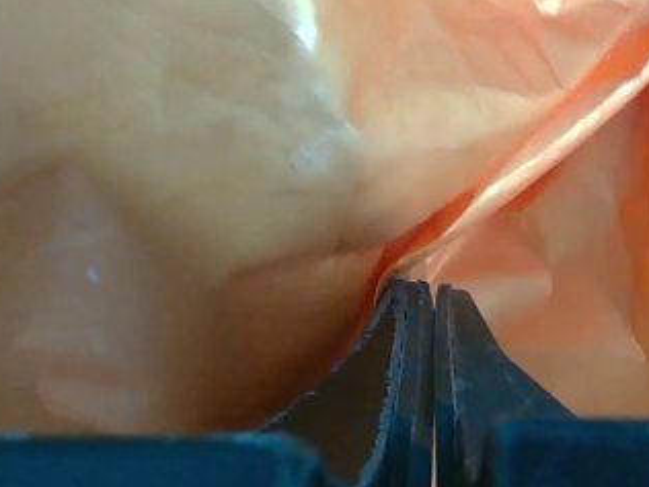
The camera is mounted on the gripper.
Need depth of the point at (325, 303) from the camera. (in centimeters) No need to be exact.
15 cm
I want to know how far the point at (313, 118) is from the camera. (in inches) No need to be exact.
5 in
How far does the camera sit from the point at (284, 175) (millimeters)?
141 mm
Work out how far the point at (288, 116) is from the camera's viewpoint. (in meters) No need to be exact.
0.14 m
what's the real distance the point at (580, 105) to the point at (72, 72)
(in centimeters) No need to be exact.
9 cm
